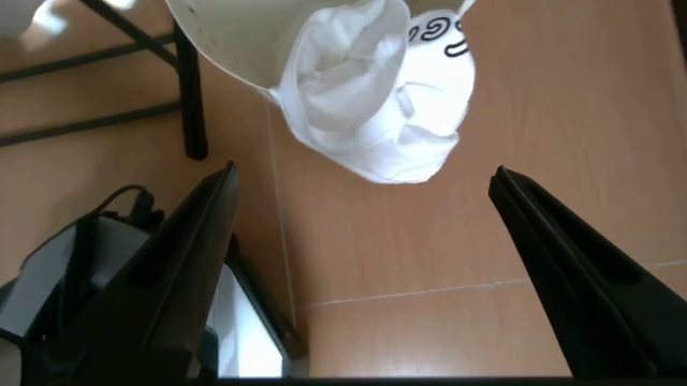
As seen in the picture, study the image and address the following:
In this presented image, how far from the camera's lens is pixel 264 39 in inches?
27.05

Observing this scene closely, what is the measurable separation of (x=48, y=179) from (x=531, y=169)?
3.429 ft

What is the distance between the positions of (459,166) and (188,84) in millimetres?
603

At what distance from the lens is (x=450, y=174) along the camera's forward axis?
68.7 centimetres

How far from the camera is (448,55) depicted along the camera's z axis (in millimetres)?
347

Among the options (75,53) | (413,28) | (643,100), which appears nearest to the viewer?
(413,28)

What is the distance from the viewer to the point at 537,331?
25.08 inches

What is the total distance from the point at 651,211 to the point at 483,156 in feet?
1.027

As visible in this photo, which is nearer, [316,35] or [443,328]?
[316,35]

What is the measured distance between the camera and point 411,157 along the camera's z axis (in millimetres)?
386

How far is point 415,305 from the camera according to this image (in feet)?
2.199

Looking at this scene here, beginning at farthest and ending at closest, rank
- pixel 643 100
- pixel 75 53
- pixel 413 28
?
pixel 75 53 → pixel 643 100 → pixel 413 28

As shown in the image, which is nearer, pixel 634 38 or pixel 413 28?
pixel 413 28

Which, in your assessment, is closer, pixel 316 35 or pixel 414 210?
pixel 316 35

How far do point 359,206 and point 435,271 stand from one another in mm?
194

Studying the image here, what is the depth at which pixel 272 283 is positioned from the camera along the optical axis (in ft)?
2.322

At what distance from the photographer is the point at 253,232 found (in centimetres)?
72.3

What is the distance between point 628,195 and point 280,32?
741mm

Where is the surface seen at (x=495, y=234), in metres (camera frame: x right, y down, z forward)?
(0.288, 0.079, 0.667)

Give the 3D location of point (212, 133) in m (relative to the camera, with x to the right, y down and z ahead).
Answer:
(-0.286, -0.128, 0.753)

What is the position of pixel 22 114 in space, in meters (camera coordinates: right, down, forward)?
(-0.764, -0.186, 0.815)

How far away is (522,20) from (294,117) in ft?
1.891

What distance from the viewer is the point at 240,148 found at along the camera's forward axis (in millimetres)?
743
